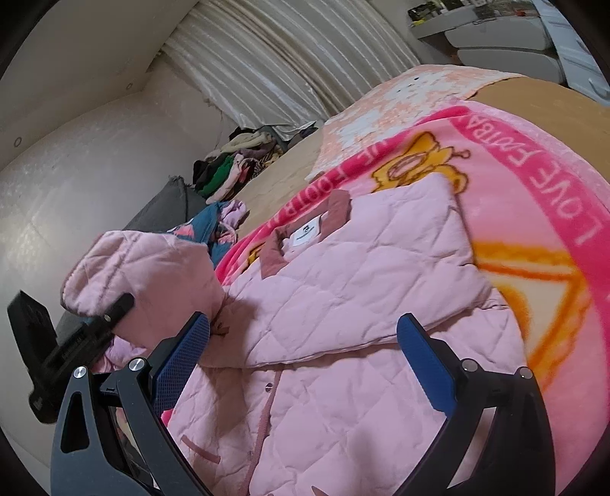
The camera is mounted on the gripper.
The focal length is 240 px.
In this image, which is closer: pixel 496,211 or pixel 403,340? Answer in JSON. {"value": "pixel 403,340"}
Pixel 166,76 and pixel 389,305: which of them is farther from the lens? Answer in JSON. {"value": "pixel 166,76"}
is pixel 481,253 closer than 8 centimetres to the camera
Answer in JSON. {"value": false}
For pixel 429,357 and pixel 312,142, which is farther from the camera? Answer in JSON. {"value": "pixel 312,142"}
